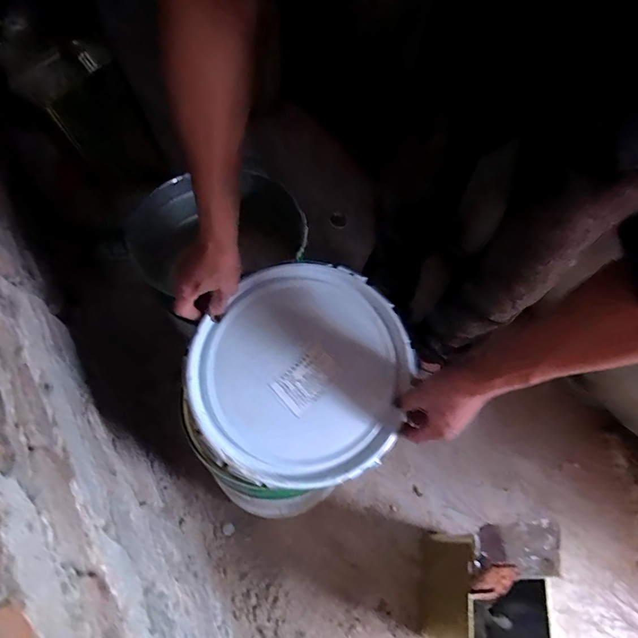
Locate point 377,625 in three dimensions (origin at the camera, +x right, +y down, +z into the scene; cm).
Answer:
(10.3, 54.1, 70.3)

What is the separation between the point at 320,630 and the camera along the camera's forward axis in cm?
69.2

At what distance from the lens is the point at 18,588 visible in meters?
0.277

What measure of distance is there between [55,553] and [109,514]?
0.141m

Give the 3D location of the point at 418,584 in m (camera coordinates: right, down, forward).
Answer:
(0.178, 0.477, 0.716)

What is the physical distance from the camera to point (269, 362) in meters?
0.534

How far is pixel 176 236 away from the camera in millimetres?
804

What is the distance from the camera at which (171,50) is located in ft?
1.023

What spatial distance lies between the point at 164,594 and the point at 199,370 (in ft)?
0.928

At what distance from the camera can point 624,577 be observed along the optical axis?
2.440 ft

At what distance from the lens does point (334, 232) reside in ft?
3.856

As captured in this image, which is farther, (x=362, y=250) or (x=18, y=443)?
(x=362, y=250)

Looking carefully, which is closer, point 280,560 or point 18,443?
point 18,443

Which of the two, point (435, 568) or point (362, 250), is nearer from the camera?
point (435, 568)

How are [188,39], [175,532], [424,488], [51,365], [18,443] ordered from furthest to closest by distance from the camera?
1. [424,488]
2. [175,532]
3. [51,365]
4. [18,443]
5. [188,39]

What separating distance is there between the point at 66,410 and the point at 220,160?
1.228ft

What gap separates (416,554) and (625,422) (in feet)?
1.808

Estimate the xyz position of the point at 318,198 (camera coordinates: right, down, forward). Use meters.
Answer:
(-0.002, -0.334, 1.108)

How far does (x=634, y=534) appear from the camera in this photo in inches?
30.99

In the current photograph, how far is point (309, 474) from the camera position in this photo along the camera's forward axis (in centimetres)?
48.3

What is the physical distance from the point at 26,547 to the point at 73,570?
6.0 cm

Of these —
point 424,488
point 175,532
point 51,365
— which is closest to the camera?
point 51,365

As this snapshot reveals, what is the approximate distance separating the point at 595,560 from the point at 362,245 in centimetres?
87.6
